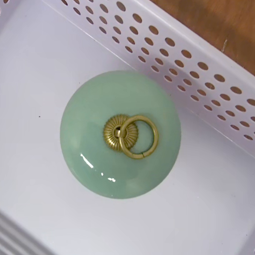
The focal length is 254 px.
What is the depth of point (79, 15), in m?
0.236
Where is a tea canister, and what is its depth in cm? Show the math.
Location: (93, 157)
Endpoints: (77, 90), (163, 179)
Apparent span = sqrt((163 - 77)^2 + (179 - 90)^2) = 124 px
True span: about 7.7 cm
Distance from the camera = focal length * true span / apparent span = 254 * 7.7 / 124 = 15.8 cm
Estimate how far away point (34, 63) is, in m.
0.251
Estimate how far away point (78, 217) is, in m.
0.248
